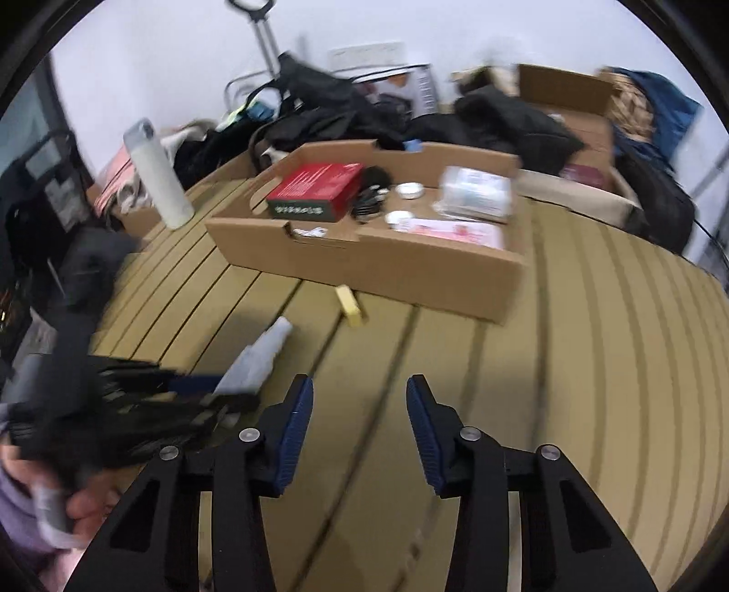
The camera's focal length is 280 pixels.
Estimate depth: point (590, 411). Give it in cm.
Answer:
The estimated depth of point (590, 411) from the camera is 14.8 centimetres.
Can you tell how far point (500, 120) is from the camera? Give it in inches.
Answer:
Relative to the camera, point (500, 120) sits at a depth of 11.2 inches.
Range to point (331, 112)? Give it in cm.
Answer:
Seen from the camera, point (331, 112) lies at a depth of 52.3 centimetres.
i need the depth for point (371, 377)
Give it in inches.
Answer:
The camera sees point (371, 377) at a depth of 8.0 inches.
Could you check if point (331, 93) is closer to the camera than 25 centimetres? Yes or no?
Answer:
no
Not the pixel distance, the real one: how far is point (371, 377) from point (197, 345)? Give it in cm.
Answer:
The direct distance between point (371, 377) and point (197, 345) works out to 17.8 centimetres.
